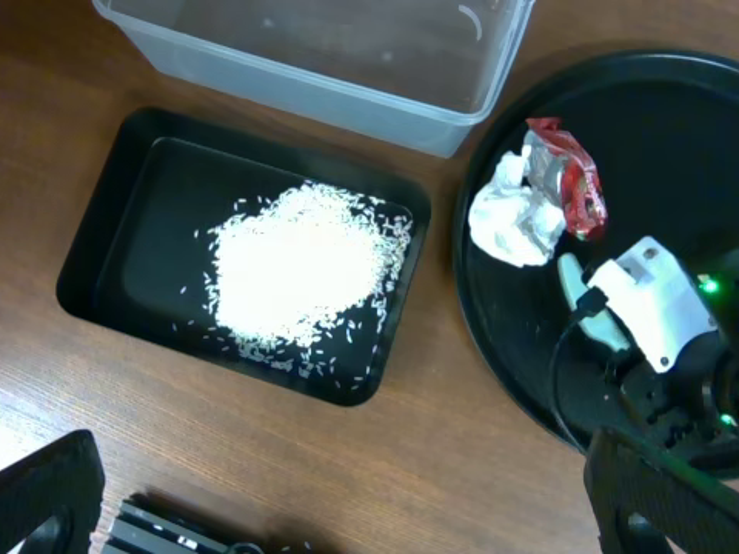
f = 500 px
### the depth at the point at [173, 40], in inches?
14.7 in

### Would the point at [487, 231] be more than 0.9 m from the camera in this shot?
No

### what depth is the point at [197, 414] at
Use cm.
40.6 cm

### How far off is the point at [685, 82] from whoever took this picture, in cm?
46.0 cm

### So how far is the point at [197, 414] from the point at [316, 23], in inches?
14.6 in

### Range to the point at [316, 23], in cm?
47.2 cm

